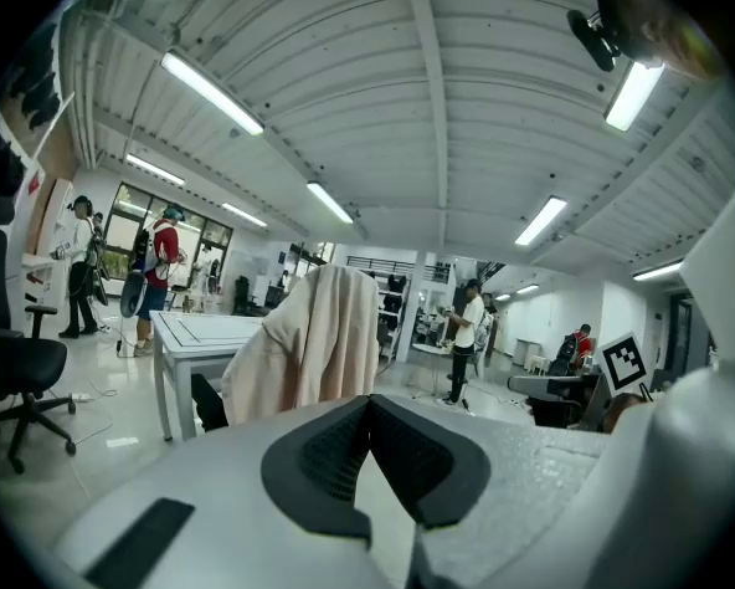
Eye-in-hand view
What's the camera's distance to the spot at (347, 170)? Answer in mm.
2493 millimeters
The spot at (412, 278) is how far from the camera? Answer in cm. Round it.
437 centimeters
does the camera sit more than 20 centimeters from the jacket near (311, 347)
Yes
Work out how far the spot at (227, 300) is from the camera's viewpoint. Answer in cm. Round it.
469 centimeters
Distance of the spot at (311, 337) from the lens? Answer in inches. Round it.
18 inches
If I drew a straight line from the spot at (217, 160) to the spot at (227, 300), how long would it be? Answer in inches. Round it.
145 inches
